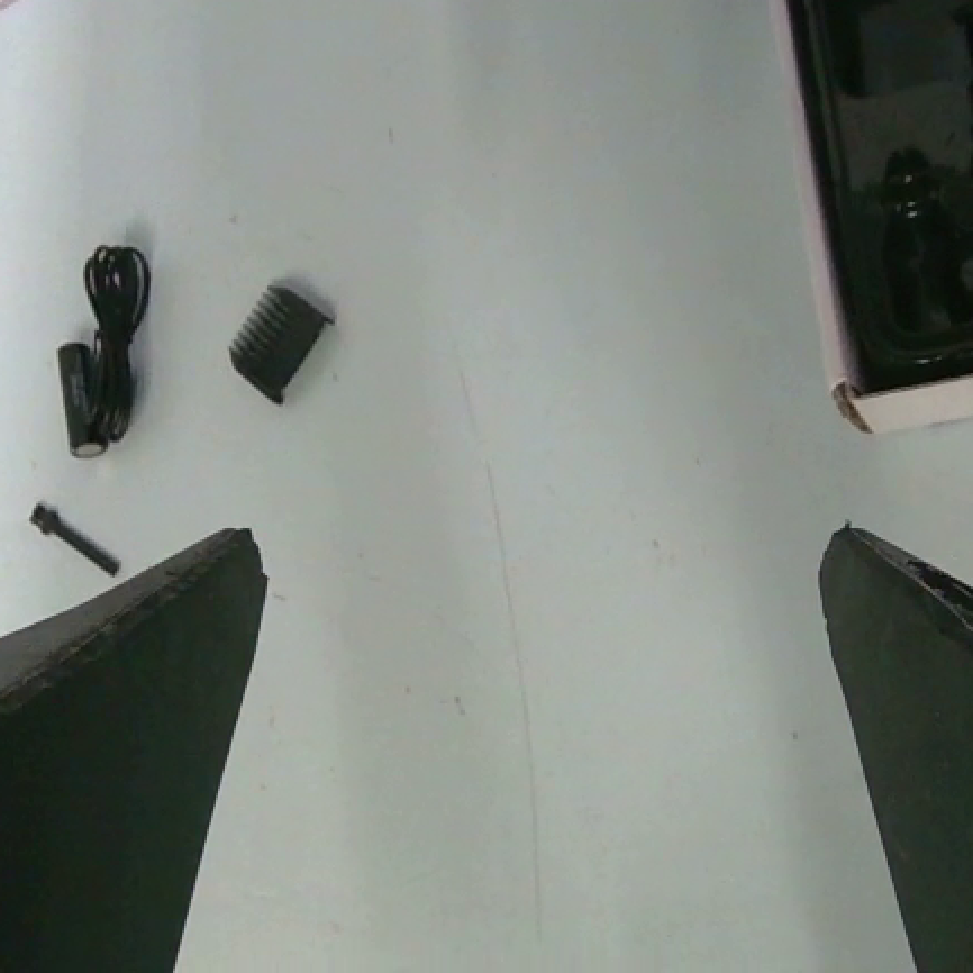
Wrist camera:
How far forward must the end effector still travel before its fingertips come level with the squarish comb attachment?
Options: 564 millimetres | 263 millimetres
263 millimetres
Which direction and how far sideways to align the fingertips with the squarish comb attachment?
Options: 131 millimetres left | 131 millimetres right
131 millimetres left
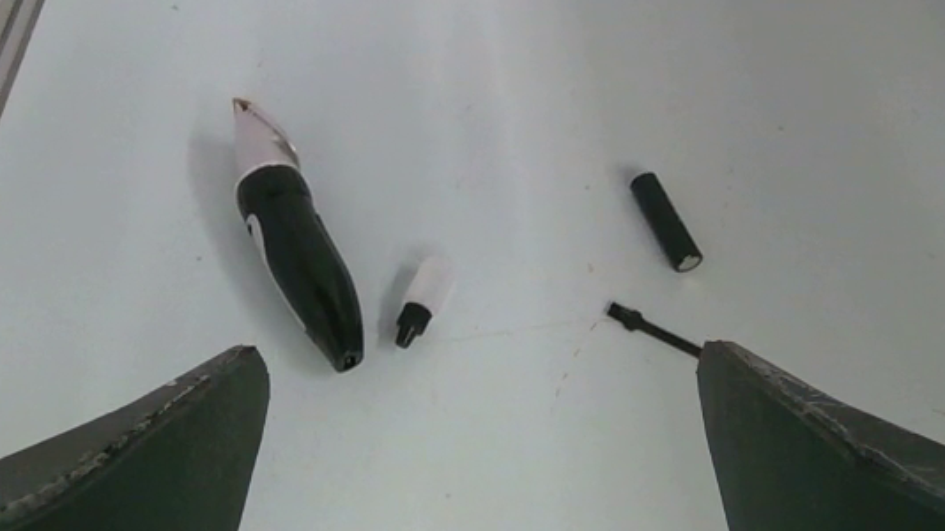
How far forward must the end effector still travel before its fingertips come level with the short black cylinder?
Options: 521 millimetres | 250 millimetres | 1090 millimetres
250 millimetres
Which direction and how far sideways to align the fingertips with the short black cylinder?
Options: 102 millimetres left | 102 millimetres right
102 millimetres right
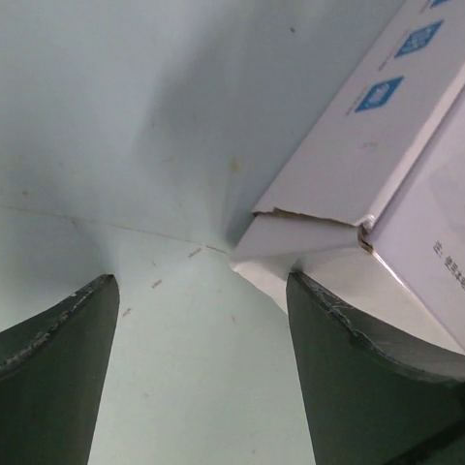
How far forward must the end effector still travel before its fingertips come level with the box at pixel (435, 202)? No need to be exact.
11 millimetres
Which direction and how far sideways to align the fingertips with the box?
Options: 76 millimetres left | 76 millimetres right
76 millimetres right
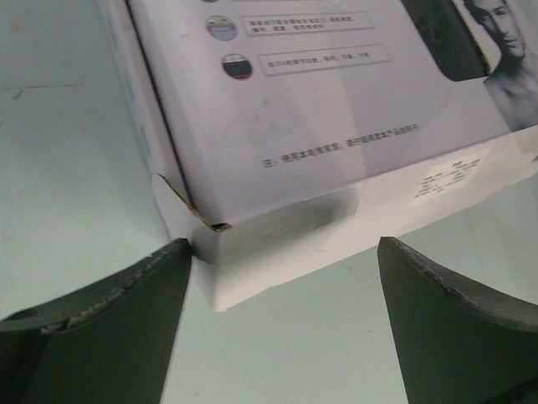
How far forward must the end effector still travel before its fingertips come level with the box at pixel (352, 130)?
Options: 5 millimetres | 10 millimetres | 43 millimetres | 21 millimetres
43 millimetres
Which direction and how far sideways to align the fingertips with the box?
Options: 29 millimetres left | 29 millimetres right
29 millimetres right
